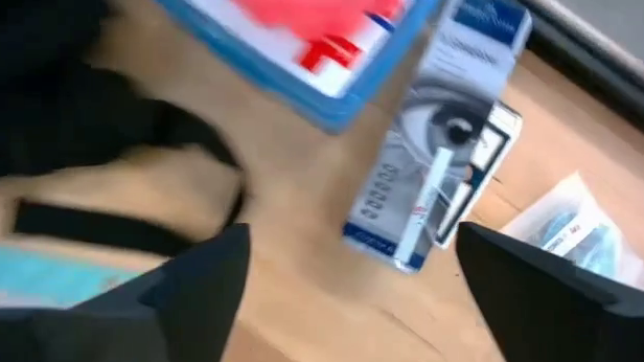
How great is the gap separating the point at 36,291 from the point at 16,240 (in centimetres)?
3.5

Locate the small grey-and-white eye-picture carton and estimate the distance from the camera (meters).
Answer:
(412, 130), 0.198 meters

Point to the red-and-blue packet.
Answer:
[325,39]

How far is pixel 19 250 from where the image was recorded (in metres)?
0.214

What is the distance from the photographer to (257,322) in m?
0.219

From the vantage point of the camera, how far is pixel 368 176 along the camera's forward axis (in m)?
0.224

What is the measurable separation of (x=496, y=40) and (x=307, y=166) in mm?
136

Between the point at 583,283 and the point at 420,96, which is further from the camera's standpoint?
the point at 420,96

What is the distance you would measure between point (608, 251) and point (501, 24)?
0.166m

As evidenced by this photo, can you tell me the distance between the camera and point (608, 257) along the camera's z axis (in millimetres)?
221

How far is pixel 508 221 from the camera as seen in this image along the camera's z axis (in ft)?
0.756

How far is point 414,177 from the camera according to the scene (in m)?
0.197

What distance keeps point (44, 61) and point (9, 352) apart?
0.217 m

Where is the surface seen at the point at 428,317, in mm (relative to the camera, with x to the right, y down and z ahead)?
(71, 92, 225)

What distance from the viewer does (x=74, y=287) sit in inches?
8.42

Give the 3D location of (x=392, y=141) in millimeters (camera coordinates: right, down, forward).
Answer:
(42, -23, 201)

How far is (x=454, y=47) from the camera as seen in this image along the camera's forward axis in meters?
0.197

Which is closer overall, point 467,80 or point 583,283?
point 583,283
